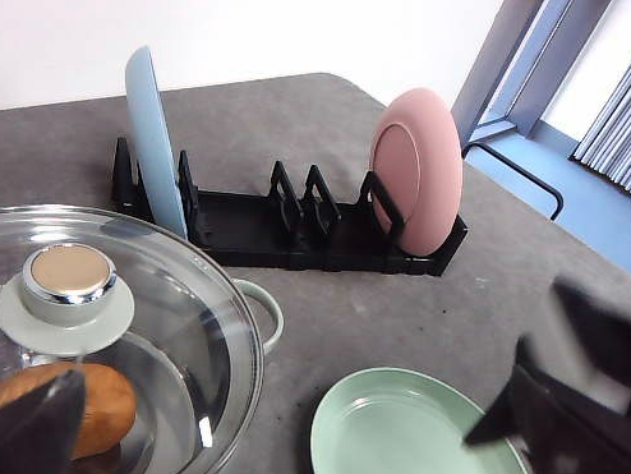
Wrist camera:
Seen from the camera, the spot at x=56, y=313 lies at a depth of 29.7 cm.
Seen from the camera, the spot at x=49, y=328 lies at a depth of 30.2 cm.
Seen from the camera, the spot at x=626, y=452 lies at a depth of 8.8 cm.
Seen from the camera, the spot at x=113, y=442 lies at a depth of 37.0 cm.
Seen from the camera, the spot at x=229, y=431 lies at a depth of 33.3 cm.
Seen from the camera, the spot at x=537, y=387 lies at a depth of 11.0 cm.
